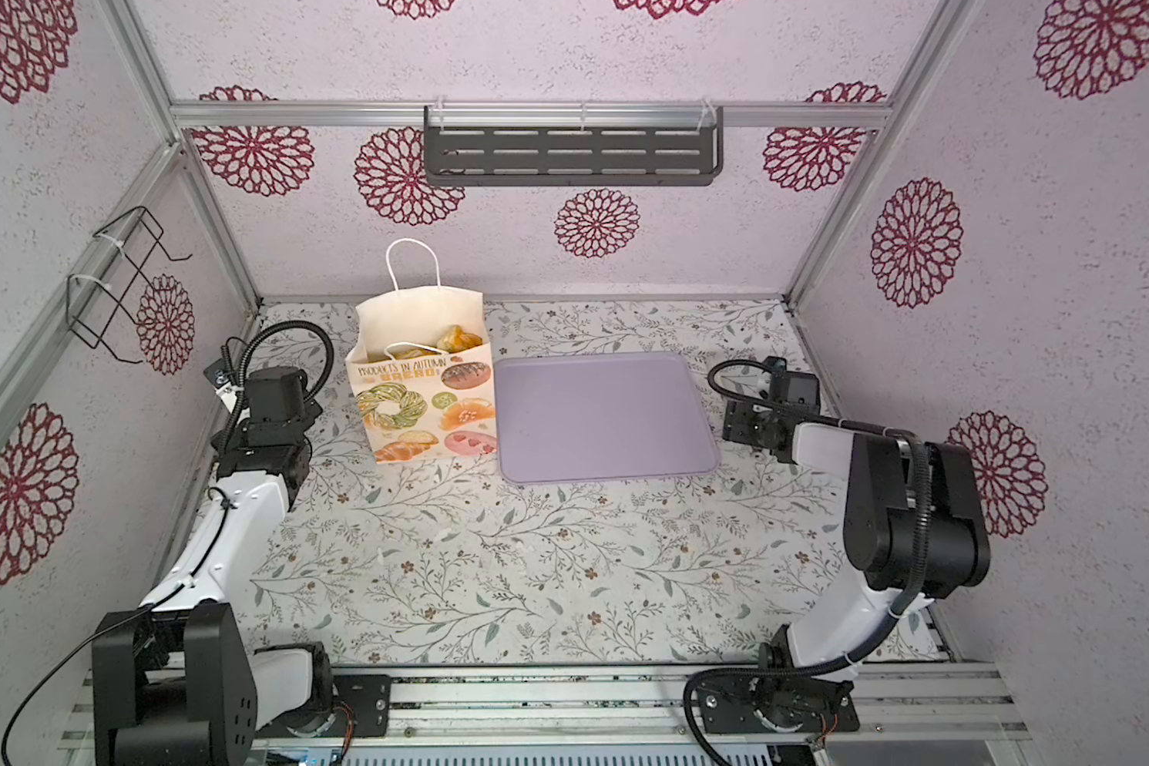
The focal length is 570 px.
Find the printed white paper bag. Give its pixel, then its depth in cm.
(422, 374), 83.1 cm
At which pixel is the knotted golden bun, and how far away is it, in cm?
(455, 340), 90.1 cm
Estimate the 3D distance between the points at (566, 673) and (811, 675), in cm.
30.6
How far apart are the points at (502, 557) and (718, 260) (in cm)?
76.5
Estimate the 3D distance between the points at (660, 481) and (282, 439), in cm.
61.9
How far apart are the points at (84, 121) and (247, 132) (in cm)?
25.7
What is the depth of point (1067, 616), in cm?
68.7
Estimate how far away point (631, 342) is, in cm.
117.2
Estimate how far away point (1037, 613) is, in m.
0.728
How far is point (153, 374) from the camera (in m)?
0.938
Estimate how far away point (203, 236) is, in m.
1.104
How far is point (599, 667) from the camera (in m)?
0.790
